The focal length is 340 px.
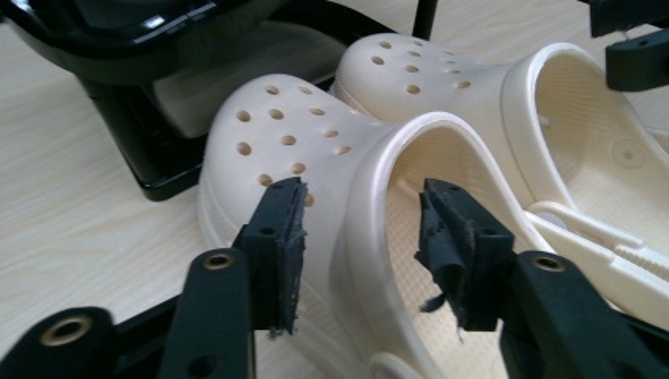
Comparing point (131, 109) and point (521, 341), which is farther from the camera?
point (131, 109)

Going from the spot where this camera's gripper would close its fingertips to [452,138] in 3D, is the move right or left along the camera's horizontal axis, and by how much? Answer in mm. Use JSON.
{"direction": "right", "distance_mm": 34}

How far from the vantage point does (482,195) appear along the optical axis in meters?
0.136

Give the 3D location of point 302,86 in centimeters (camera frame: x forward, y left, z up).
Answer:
(18.8, 1.7, 5.7)

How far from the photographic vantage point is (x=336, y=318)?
120 mm

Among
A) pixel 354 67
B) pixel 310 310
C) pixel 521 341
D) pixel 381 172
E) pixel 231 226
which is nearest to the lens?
pixel 521 341

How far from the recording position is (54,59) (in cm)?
15.0

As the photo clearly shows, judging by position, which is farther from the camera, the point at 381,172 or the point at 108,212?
the point at 108,212

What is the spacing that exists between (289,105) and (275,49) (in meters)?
0.192

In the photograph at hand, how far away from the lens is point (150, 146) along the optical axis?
0.204m

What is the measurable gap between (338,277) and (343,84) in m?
0.136

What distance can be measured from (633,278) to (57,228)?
0.288 m

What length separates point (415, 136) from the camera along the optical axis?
11.6 centimetres

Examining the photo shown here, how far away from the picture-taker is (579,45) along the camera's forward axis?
0.354 m

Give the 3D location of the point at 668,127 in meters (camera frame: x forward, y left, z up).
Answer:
(0.272, -0.269, 0.049)

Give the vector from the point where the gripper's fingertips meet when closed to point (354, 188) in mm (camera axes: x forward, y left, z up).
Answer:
(1, 4, 7)

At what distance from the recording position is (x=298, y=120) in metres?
0.167

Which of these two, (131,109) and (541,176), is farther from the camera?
(131,109)

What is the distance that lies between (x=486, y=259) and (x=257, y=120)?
0.127 meters

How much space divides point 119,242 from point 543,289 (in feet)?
0.717

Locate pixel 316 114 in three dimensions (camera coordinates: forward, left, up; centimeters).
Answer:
(17.3, 0.8, 3.8)

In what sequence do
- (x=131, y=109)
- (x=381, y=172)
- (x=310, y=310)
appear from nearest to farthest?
(x=381, y=172) < (x=310, y=310) < (x=131, y=109)

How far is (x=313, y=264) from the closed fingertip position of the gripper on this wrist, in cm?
2.9

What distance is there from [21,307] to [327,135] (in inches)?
7.24

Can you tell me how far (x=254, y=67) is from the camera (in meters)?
0.320

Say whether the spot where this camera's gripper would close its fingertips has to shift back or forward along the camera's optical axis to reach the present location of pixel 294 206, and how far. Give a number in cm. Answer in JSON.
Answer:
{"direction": "back", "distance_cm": 2.2}

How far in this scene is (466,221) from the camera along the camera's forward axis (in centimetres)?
7.9
